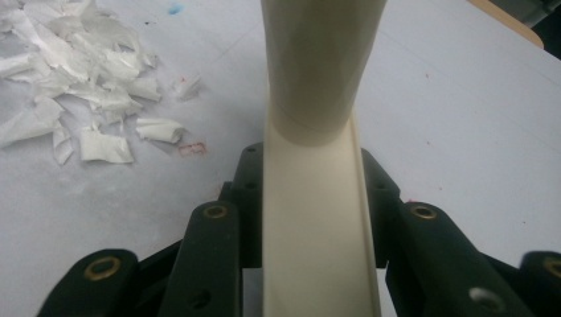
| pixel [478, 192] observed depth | 0.206 meters |
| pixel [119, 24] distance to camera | 0.176 meters |
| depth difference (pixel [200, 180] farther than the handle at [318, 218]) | 0.073 meters |
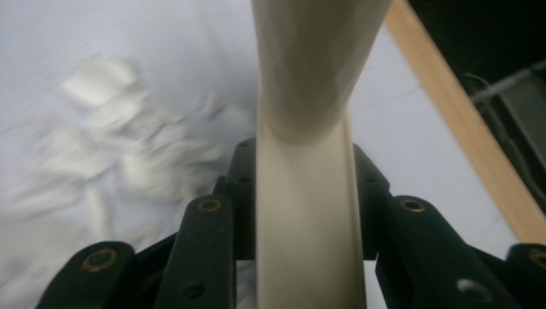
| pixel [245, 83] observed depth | 0.166 meters |
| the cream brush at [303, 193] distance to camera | 0.080 meters |
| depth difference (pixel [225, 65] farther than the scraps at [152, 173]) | 0.037 meters |
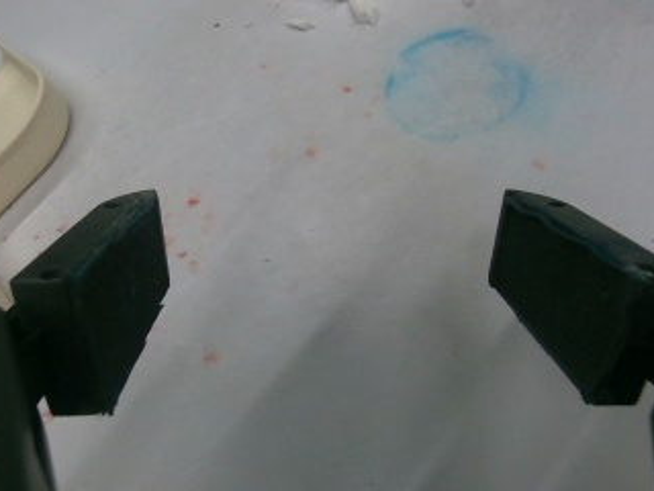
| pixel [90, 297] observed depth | 0.069 meters |
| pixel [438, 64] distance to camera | 0.157 meters |
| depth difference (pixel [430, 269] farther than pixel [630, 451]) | 0.029 meters |
